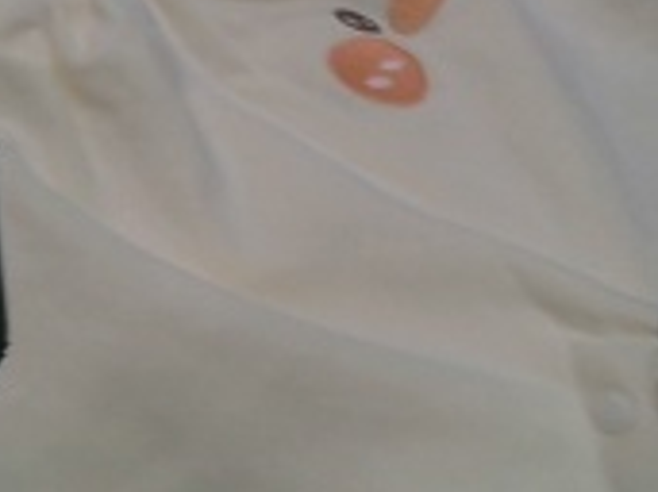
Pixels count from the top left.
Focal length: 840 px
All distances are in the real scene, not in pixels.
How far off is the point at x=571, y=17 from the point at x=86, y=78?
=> 18.1 centimetres
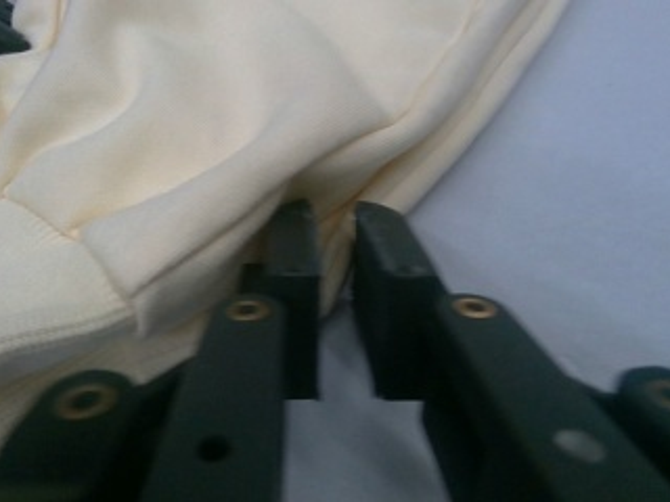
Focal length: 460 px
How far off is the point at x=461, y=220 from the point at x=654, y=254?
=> 4.6 centimetres
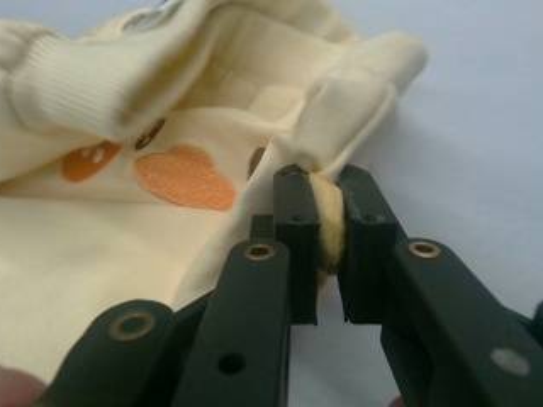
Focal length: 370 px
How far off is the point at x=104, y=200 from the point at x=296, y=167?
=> 9.0 centimetres
